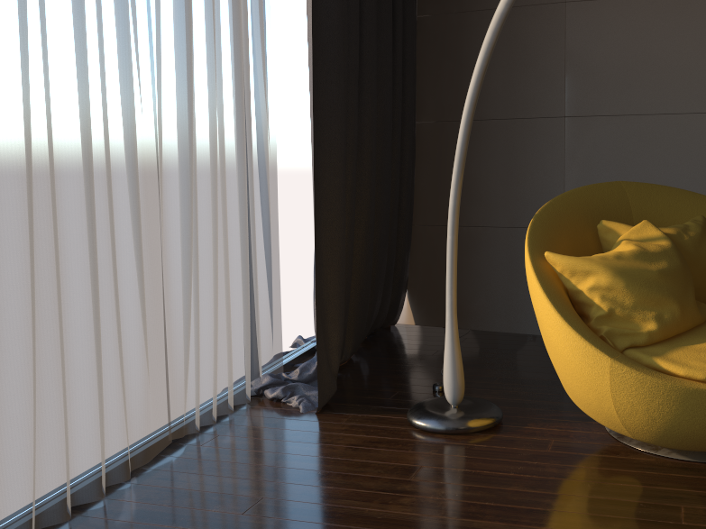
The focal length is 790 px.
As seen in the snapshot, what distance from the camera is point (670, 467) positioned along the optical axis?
269cm

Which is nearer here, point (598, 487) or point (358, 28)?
point (598, 487)

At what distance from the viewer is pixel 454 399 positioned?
3304 mm

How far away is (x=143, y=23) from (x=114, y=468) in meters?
1.53

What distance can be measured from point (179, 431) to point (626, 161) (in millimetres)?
3038

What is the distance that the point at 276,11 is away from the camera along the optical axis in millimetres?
4208

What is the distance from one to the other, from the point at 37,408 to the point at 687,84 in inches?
151

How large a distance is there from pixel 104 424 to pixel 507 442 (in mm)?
1441

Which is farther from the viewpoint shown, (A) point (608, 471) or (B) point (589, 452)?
(B) point (589, 452)

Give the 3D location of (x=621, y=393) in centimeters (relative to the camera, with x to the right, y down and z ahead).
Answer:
(89, 43, 255)

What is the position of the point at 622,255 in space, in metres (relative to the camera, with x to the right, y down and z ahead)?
(1.01, -0.03, 2.88)

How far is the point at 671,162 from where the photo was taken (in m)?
4.57

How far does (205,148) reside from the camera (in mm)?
3333

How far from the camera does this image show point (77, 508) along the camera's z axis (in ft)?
8.66

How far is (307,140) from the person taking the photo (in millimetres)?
4668

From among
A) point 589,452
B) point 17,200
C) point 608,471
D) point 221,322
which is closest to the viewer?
point 17,200

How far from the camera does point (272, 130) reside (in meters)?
3.99

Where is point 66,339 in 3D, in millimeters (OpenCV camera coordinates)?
(-871, 230, 2590)

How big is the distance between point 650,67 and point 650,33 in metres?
0.20

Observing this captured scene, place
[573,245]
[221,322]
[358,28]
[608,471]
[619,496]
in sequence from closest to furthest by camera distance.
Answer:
[619,496]
[608,471]
[573,245]
[221,322]
[358,28]

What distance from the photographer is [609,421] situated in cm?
268

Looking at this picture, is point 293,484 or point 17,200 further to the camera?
point 293,484

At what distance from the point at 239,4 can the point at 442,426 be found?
2.00 m
